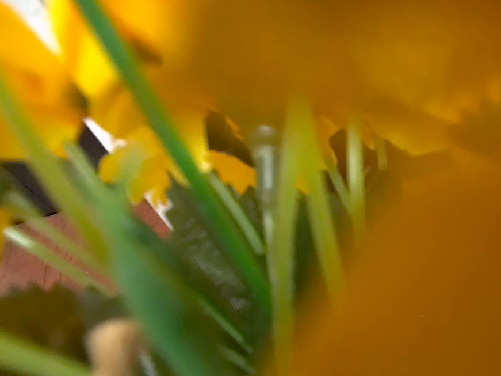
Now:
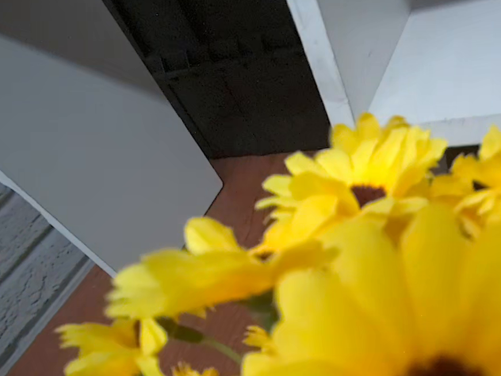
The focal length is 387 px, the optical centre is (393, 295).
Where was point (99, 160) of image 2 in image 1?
out of view
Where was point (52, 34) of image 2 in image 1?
out of view
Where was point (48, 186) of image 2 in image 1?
out of view
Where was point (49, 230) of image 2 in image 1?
out of view
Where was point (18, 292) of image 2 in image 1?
out of view
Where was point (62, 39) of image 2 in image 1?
out of view
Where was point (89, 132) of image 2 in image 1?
out of view
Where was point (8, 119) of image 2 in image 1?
out of view
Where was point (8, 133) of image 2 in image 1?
out of view
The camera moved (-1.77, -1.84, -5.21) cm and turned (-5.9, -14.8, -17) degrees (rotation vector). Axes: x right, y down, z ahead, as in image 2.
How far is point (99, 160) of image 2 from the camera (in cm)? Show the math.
Match in image 1: out of view, so can't triangulate
Estimated depth ≈ 30.8 cm
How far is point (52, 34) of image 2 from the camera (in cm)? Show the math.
Match in image 1: out of view, so can't triangulate
Estimated depth ≈ 27.3 cm
